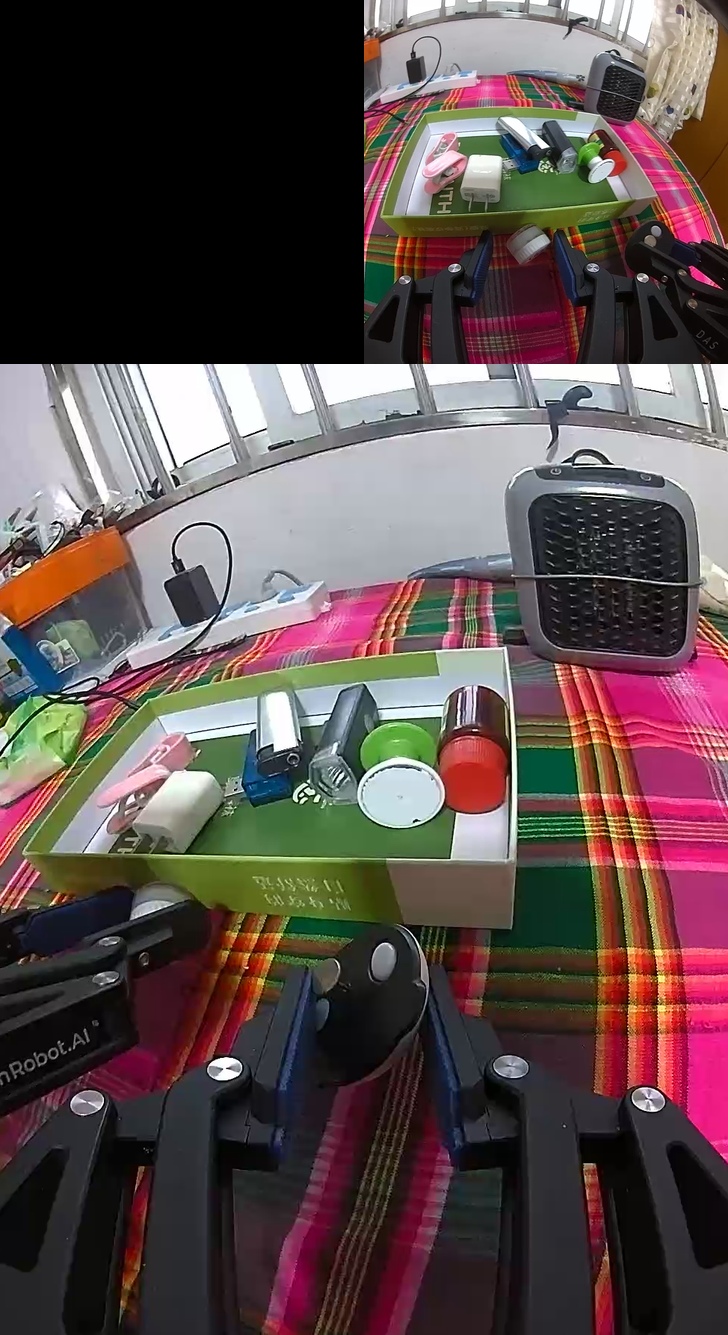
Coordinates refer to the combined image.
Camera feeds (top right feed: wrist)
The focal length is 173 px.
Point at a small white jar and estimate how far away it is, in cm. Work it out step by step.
Location: (528, 246)
Edge pixels: (512, 255), (542, 230)
Size in pixels = √((542 - 512)² + (255 - 230)²) = 39 px
Real size ≈ 2.6 cm
Distance = focal length · real size / size in pixels = 173 · 2.6 / 39 = 11.5 cm
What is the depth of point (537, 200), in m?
0.156
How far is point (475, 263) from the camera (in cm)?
8.2
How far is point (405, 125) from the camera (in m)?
0.218
